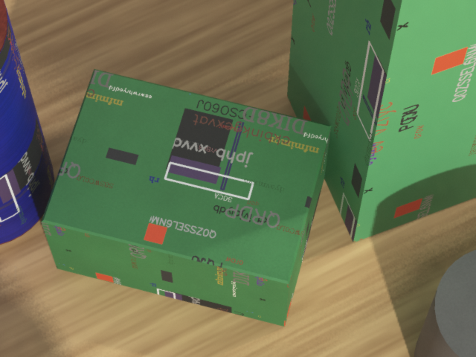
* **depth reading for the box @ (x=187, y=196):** 52 centimeters.
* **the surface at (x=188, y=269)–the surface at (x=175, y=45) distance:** 12 centimeters.
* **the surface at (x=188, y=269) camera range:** 52 centimeters.
